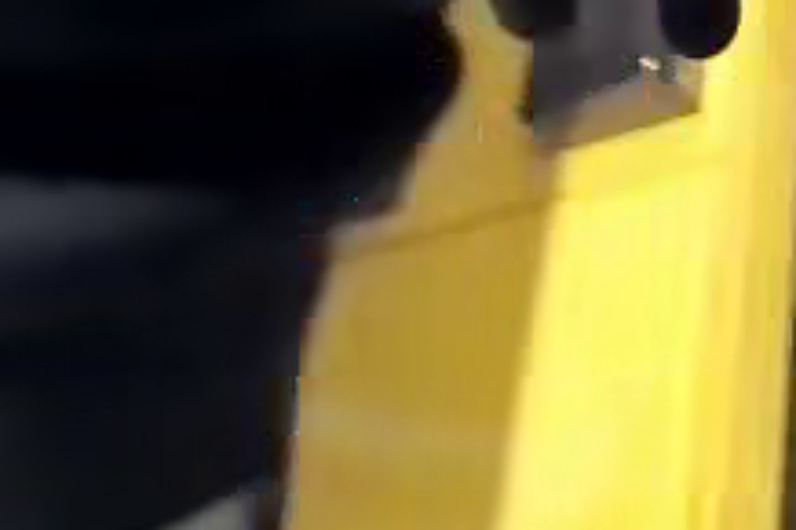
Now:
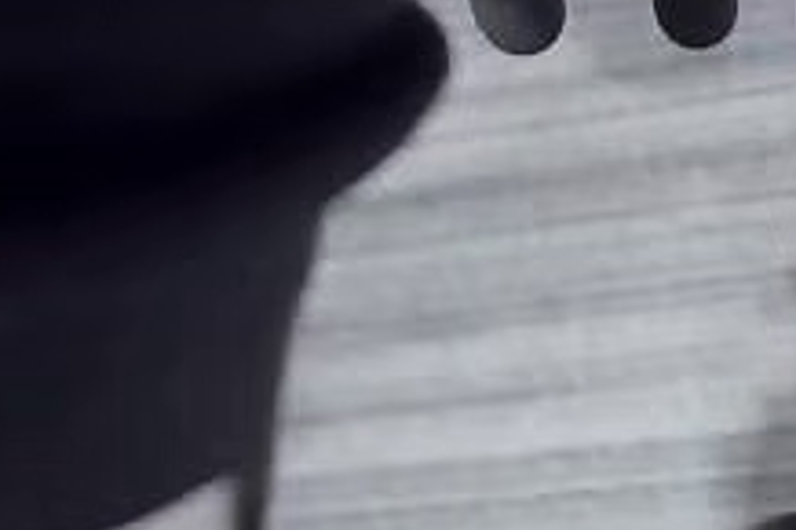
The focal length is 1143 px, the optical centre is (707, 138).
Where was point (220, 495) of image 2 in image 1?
on the gripper
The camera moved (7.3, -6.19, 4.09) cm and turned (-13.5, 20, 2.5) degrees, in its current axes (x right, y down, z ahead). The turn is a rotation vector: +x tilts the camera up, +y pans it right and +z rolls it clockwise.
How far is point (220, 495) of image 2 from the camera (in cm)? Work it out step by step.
Same point in image 1: it moves with the camera, so can't triangulate
Depth ≈ 7.8 cm
